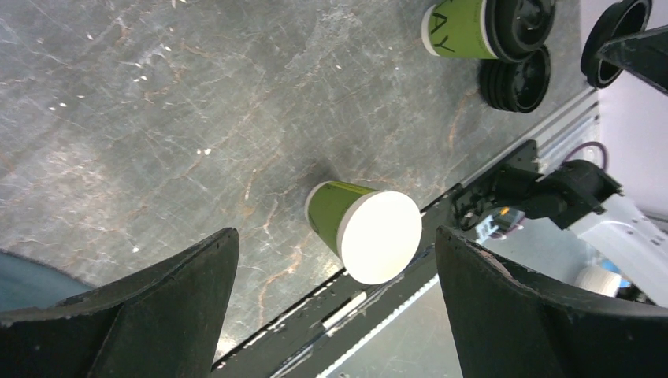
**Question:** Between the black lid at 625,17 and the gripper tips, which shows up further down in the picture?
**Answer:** The gripper tips are further down in the picture.

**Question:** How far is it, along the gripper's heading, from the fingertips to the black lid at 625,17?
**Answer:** It's 0.241 meters.

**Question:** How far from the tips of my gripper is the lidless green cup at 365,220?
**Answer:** About 0.147 meters.

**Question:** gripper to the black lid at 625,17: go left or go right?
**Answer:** The black lid at 625,17? right.

